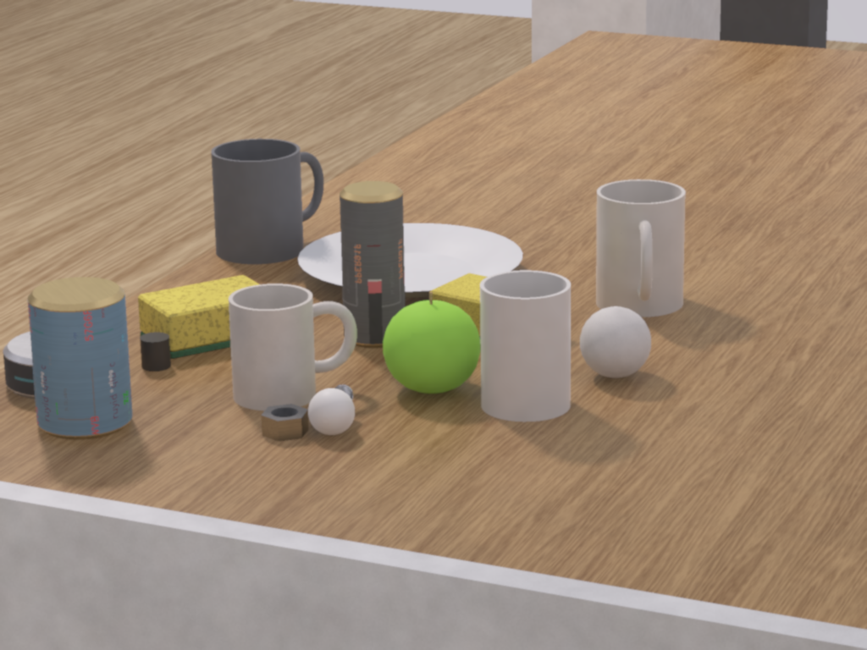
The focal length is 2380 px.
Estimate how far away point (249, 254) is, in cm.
223.7
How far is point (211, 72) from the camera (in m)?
6.240
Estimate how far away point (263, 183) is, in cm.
221.5
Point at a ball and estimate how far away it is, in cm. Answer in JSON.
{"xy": [615, 342], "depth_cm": 190.5}
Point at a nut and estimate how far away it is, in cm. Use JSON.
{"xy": [284, 422], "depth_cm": 181.7}
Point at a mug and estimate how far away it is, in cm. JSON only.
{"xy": [525, 345], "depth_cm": 183.1}
